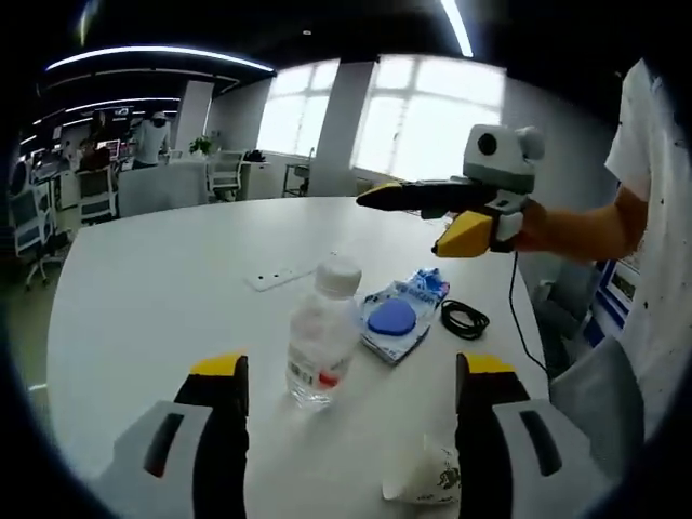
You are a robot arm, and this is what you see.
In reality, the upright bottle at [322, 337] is 57 mm wide.
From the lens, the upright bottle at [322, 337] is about 160 mm away.
